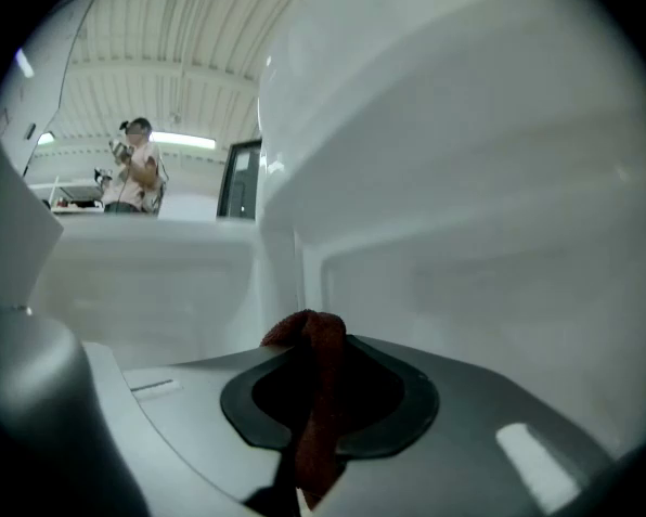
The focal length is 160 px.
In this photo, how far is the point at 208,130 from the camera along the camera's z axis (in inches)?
84.33

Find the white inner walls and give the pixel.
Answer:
[469,275]

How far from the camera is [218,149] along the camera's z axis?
2641 mm

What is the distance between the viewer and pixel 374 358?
0.07 meters

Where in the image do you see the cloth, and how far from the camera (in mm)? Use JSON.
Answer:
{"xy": [319, 356], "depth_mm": 85}

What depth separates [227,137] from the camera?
241.7cm

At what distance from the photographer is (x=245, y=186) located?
0.68 metres

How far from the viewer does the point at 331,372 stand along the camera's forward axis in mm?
82

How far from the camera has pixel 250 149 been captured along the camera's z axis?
0.70 metres

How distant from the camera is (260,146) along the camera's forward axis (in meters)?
0.70
